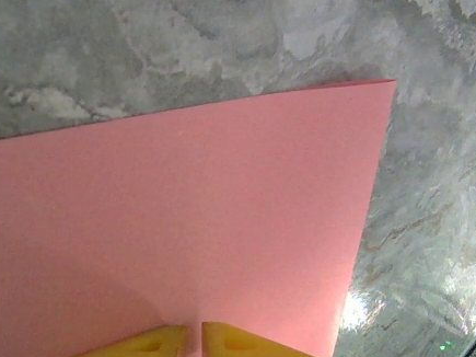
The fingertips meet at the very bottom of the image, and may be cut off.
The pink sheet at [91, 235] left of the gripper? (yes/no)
yes
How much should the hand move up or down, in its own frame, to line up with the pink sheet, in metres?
up by 0.036 m
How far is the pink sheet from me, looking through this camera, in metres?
0.067 m
